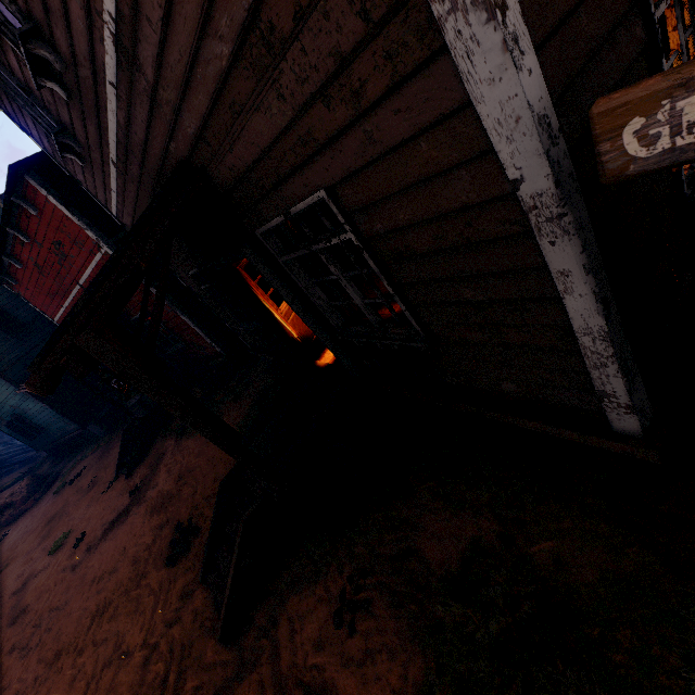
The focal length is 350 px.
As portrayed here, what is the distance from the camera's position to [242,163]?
2752mm

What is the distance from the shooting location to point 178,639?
4938 mm

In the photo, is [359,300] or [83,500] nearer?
[359,300]

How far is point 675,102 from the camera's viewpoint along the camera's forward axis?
977mm

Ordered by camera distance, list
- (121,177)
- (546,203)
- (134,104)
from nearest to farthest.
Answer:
(546,203) → (134,104) → (121,177)

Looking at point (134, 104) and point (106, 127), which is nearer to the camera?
point (134, 104)

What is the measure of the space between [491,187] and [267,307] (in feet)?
15.1

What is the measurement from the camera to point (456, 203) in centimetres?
181

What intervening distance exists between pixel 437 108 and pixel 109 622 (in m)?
8.91

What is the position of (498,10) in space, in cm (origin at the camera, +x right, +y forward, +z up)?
(51, 116, 113)

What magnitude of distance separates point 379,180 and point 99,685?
7918 mm

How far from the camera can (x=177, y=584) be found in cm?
578

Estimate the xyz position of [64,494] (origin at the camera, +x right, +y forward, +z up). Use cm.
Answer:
(-1154, 1418, -600)

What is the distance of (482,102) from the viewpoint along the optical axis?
53.7 inches

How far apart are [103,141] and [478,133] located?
16.0 ft

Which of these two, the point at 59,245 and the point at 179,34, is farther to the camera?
the point at 59,245

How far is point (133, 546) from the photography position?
761 cm

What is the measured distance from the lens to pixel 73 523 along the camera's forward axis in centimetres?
1091

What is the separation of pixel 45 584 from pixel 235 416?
263 inches

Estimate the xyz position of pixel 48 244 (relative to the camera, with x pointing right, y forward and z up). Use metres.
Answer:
(-8.24, 9.57, 2.83)

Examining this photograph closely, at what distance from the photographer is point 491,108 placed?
4.47 feet

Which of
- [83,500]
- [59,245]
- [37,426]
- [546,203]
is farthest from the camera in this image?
[37,426]

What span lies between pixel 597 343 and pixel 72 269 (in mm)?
12690
